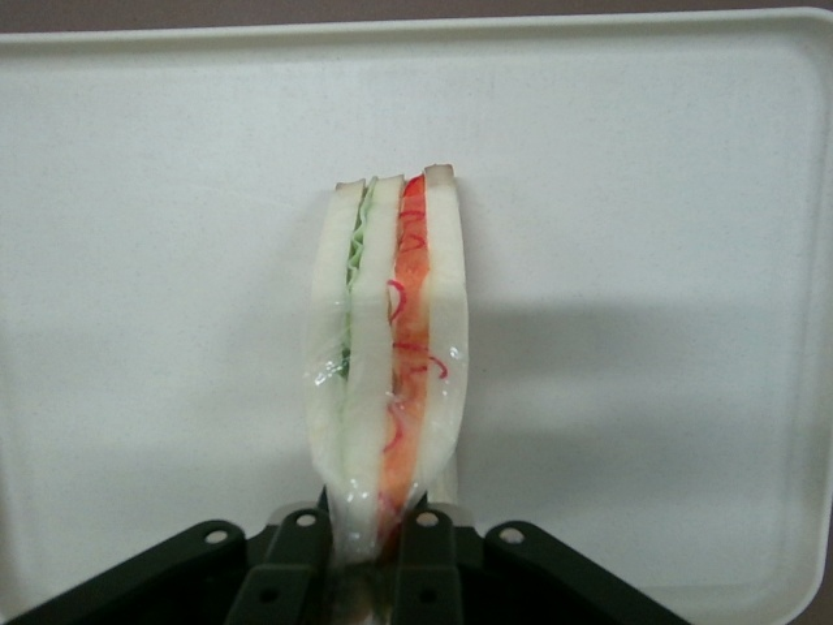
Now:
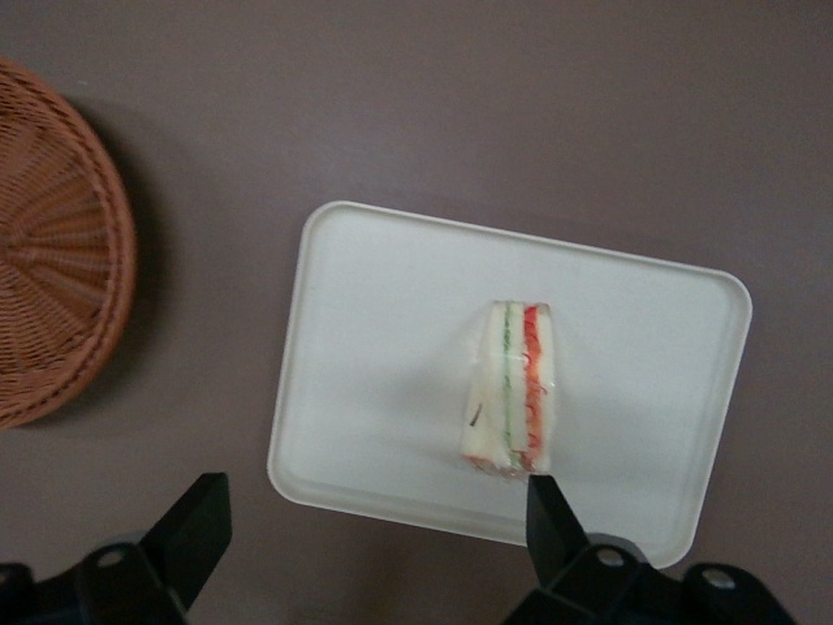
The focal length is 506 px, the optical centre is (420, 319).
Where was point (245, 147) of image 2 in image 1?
out of view
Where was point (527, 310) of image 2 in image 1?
[406, 189]
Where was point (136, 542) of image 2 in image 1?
on the gripper
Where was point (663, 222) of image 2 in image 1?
out of view
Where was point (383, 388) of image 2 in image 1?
[169, 408]
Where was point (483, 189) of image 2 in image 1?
out of view
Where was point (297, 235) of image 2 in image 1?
out of view
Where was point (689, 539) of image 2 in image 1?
[812, 566]
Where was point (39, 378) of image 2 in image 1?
out of view
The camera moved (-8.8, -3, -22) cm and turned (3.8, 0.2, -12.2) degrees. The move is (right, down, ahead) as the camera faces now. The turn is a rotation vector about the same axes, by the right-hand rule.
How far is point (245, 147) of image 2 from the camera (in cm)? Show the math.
Match in image 1: out of view, so can't triangulate
Depth ≈ 42.4 cm
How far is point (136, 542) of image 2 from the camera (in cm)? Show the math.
Match in image 1: it moves with the camera, so can't triangulate
Depth ≈ 11.0 cm
